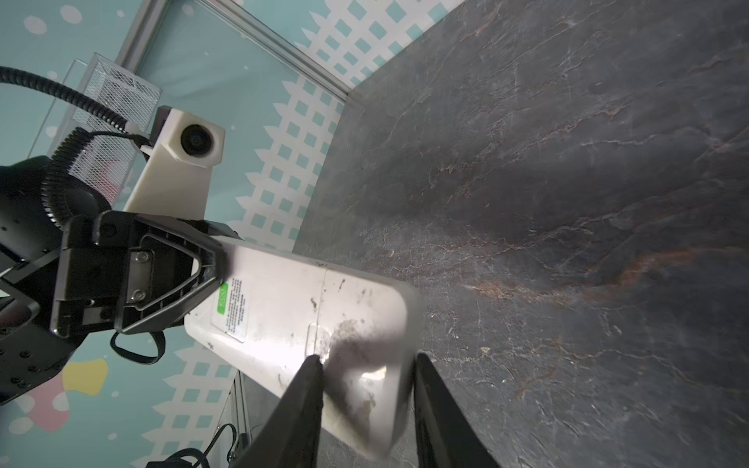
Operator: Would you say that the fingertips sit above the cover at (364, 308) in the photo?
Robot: No.
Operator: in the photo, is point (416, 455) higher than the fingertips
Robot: No.
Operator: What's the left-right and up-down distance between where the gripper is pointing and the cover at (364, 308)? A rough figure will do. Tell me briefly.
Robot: Approximately 0 mm to the left and 23 mm up.
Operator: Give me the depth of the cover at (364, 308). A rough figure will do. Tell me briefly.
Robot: 90 mm from the camera.
